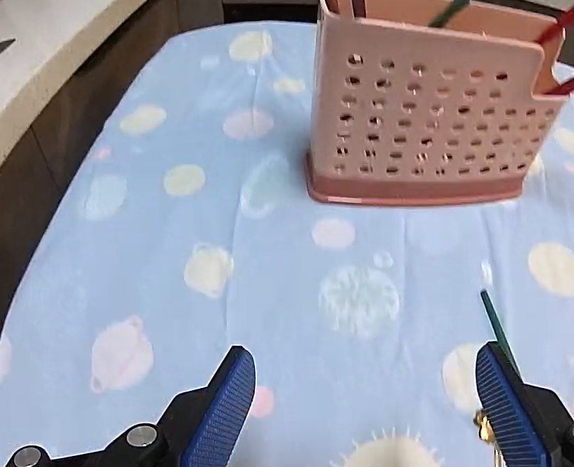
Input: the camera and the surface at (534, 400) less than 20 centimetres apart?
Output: Yes
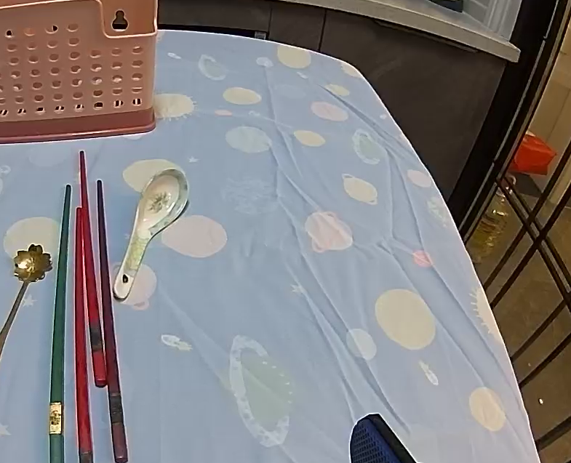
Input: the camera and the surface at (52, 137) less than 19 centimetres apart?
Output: No
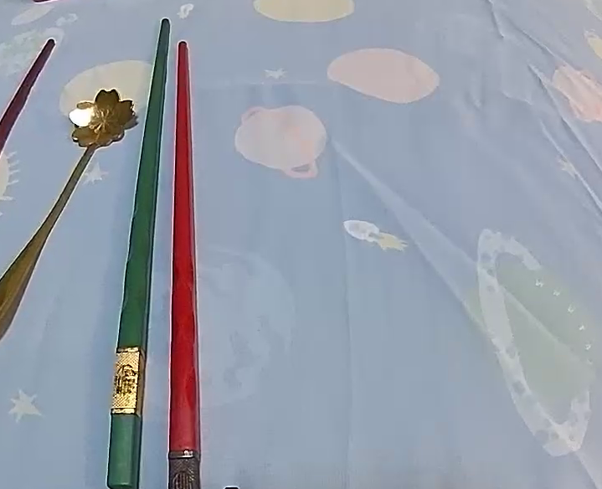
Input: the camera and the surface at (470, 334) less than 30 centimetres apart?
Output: Yes
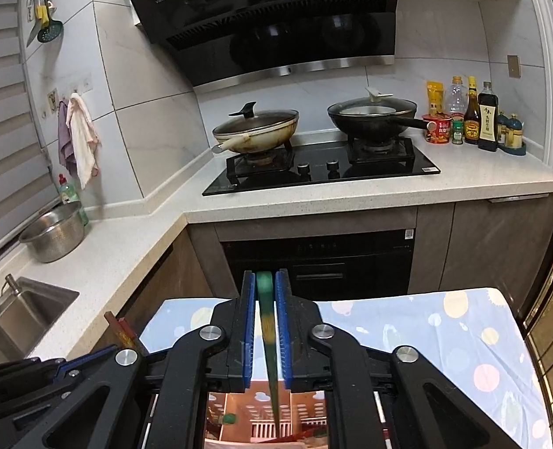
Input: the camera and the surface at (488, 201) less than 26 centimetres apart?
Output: No
